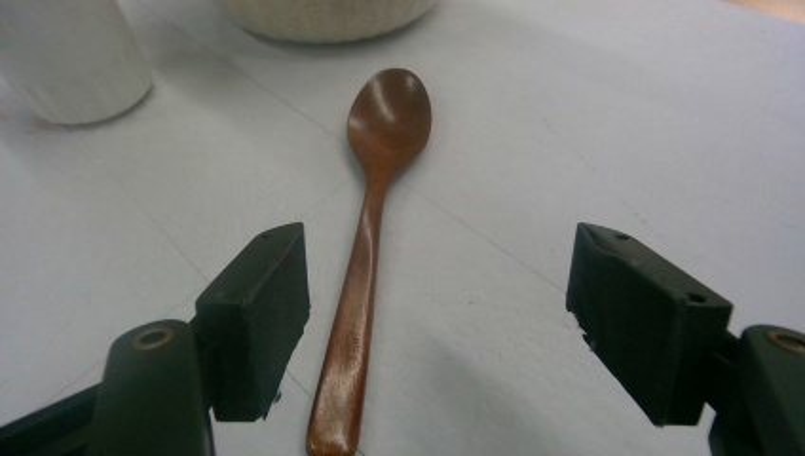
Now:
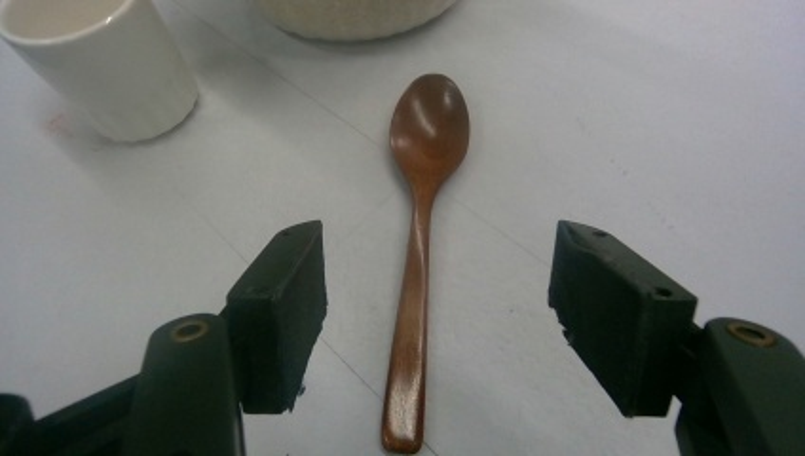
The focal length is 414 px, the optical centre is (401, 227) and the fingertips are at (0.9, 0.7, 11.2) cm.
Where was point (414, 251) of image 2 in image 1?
[362, 236]
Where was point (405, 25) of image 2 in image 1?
[372, 28]
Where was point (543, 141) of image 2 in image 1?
[509, 138]
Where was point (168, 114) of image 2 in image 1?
[113, 98]
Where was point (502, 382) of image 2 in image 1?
[457, 381]
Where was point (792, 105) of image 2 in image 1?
[757, 114]
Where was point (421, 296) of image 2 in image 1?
[367, 284]
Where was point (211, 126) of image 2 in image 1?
[161, 114]
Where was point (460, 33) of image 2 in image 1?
[427, 42]
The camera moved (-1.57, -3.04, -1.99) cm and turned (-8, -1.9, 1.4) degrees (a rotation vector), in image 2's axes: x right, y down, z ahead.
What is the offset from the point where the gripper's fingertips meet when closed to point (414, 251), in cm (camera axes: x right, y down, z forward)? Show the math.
In image 1: (362, 236)
Lens distortion: small
With the camera's turn undone = (362, 236) rotated by (8, 1.9, -1.4) degrees = (375, 179)
Parallax in y = 179 − 251 = -72 px
Pixels from centre = 179 − 227 = -48 px
Depth = (focal length × move down − pixels from centre × move ahead) ÷ parallax = (414 × (-3.04) − (-48) × (-1.99)) ÷ (-72) = (-1258.56 − 95.52) ÷ (-72) = -1354.08 ÷ (-72) = 18.8 cm
Right of the camera = (x − centre x) × depth ÷ focal length = (414 − 401) × 18.8 ÷ 414 = 0.6 cm
Down from the camera = (y − centre y) × depth ÷ focal length = (251 − 227) × 18.8 ÷ 414 = 1.1 cm
From the fingertips = (right, down, depth) − fingertips = (0.6, 1.1, 18.8) − (0.9, 0.7, 11.2) = (-0.3, 0.4, 7.6) cm
Between the fingers? no
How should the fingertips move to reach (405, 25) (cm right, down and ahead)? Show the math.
In image 1: (372, 28)
Lens distortion: small
With the camera's turn undone = (372, 28) rotated by (8, 1.9, -1.4) degrees = (378, -48)
Parallax in y = -48 − 25 = -73 px
Pixels from centre = -48 − 227 = -275 px
Depth = (focal length × move down − pixels from centre × move ahead) ÷ parallax = (414 × (-3.04) − (-275) × (-1.99)) ÷ (-73) = (-1258.56 − 547.25) ÷ (-73) = -1805.81 ÷ (-73) = 24.7 cm
Right of the camera = (x − centre x) × depth ÷ focal length = (405 − 401) × 24.7 ÷ 414 = 0.2 cm
Down from the camera = (y − centre y) × depth ÷ focal length = (25 − 227) × 24.7 ÷ 414 = -12.1 cm
From the fingertips = (right, down, depth) − fingertips = (0.2, -12.1, 24.7) − (0.9, 0.7, 11.2) = (-0.7, -12.8, 13.5) cm
Between the fingers? no
